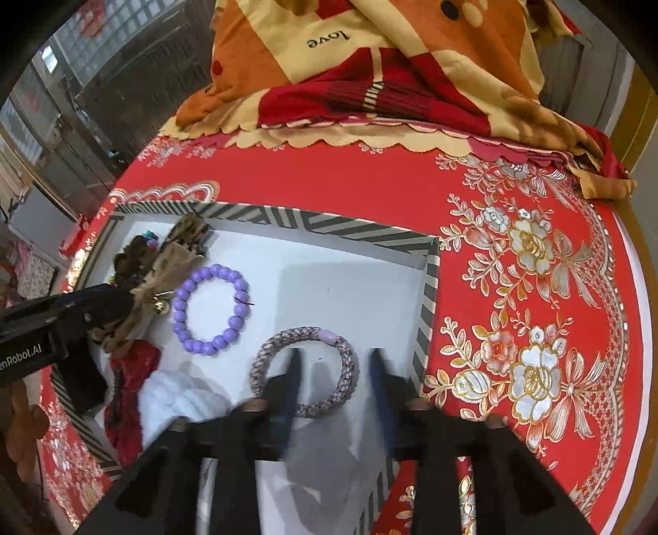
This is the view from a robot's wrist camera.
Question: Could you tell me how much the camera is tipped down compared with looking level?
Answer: 61 deg

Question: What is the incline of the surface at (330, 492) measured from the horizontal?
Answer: 1 deg

